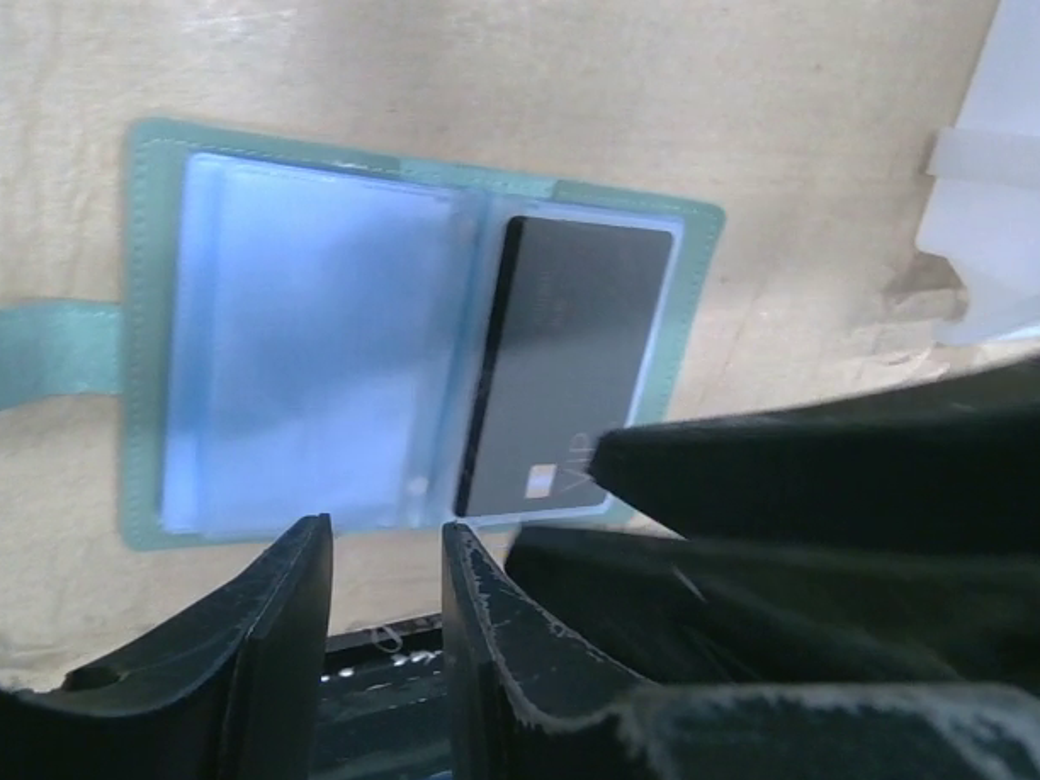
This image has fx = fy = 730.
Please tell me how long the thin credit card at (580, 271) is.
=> 8.8 centimetres
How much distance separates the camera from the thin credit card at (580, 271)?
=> 20.1 centimetres
